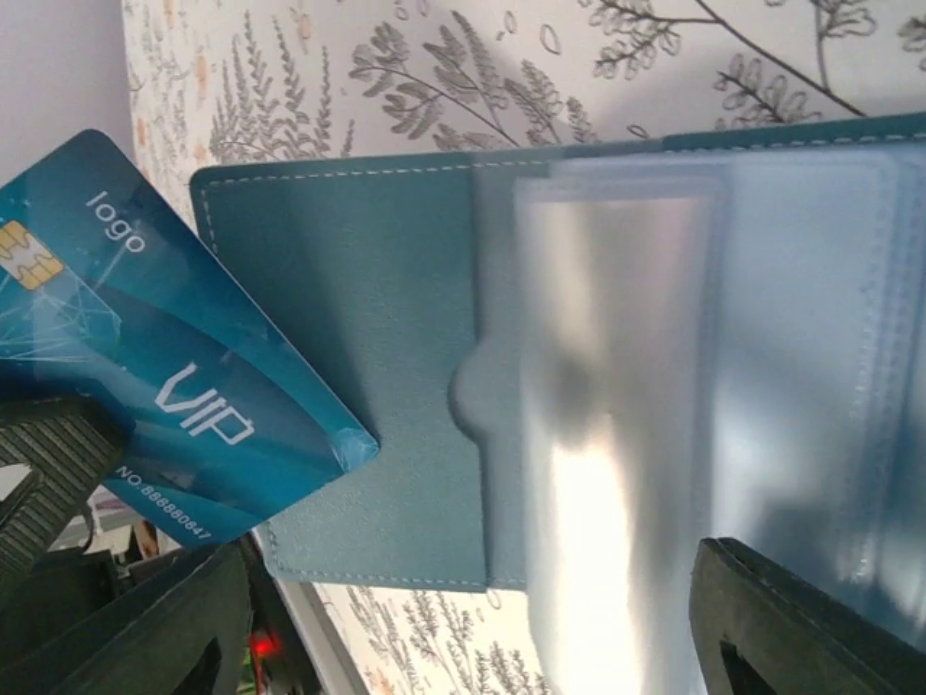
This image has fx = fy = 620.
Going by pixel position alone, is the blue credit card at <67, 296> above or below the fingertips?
above
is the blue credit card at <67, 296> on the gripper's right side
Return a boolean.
false
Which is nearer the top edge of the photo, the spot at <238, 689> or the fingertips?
the fingertips
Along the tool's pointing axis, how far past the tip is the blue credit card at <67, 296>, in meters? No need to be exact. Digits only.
0.03
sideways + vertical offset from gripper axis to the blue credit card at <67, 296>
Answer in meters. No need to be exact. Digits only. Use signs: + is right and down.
(-0.07, -0.03)
